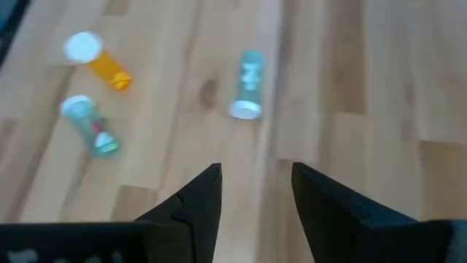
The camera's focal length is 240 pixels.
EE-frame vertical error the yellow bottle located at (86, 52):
up 0.049 meters
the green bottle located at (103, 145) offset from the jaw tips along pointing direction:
0.110 meters
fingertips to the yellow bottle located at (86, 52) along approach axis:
0.108 meters
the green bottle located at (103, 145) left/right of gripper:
left
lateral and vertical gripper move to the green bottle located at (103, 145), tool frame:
left 0.140 meters and down 0.036 meters
